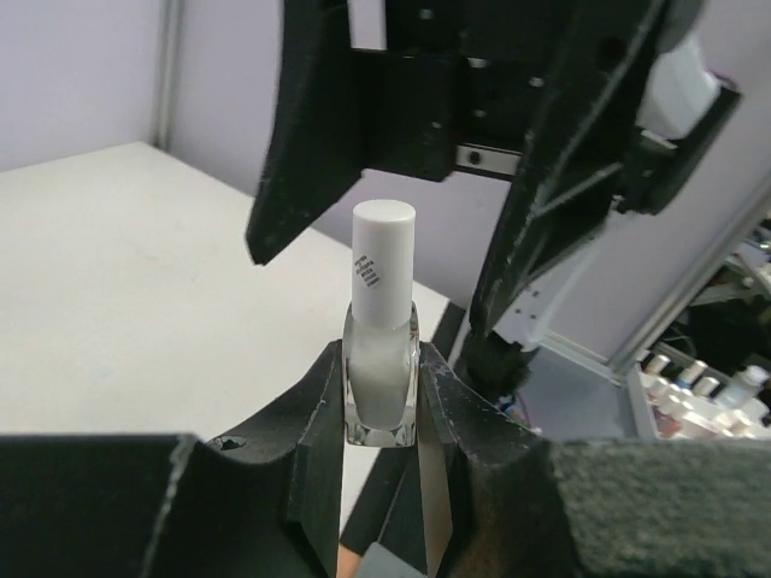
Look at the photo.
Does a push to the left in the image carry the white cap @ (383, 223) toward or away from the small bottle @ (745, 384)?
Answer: away from
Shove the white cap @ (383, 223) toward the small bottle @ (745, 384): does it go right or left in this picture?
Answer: right
